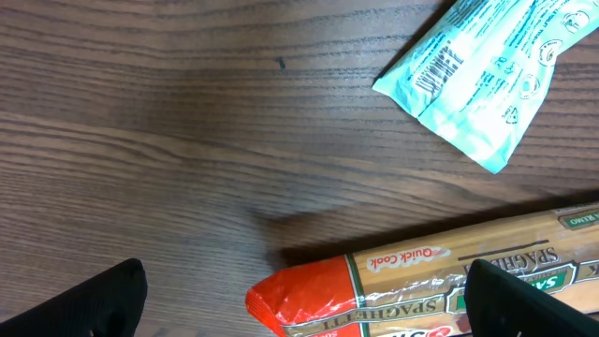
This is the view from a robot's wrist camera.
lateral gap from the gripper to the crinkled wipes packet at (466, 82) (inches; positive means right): +3
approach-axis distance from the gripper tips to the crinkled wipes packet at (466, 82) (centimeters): 9
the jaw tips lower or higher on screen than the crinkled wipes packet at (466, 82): lower
